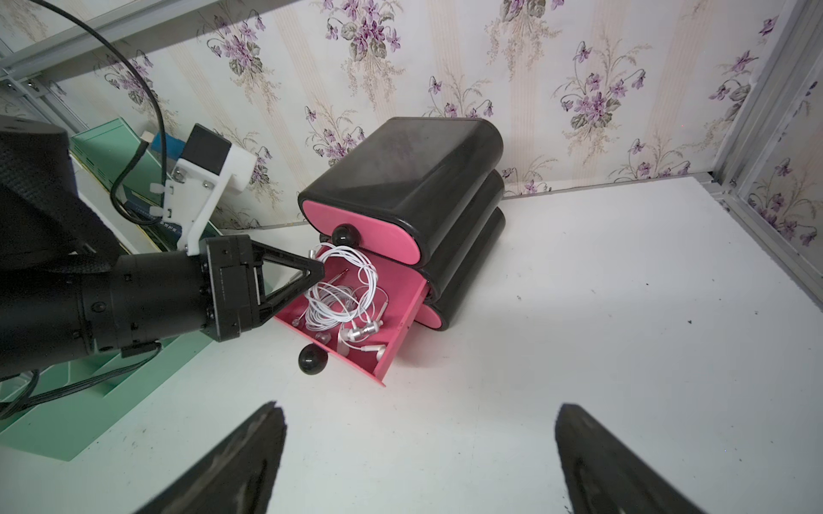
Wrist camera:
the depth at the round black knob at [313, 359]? 0.305 metres from the camera.
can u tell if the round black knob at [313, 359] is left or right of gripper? I'm going with left.
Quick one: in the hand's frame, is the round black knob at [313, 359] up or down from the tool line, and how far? Shift 0.140 metres down.
